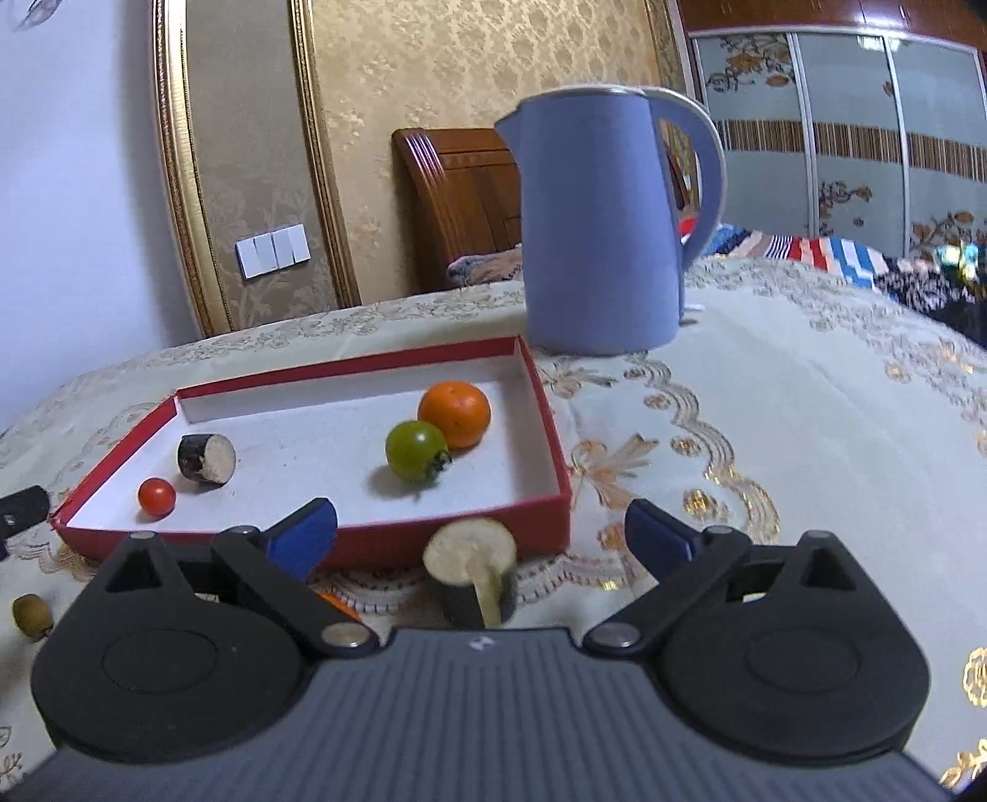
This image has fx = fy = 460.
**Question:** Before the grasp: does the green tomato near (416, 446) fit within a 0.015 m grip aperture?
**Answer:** no

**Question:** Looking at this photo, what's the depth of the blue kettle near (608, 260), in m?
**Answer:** 0.36 m

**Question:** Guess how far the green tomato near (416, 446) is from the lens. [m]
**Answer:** 0.24 m

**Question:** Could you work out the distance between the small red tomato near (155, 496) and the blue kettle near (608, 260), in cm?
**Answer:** 38 cm

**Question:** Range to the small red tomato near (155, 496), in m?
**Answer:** 0.24 m

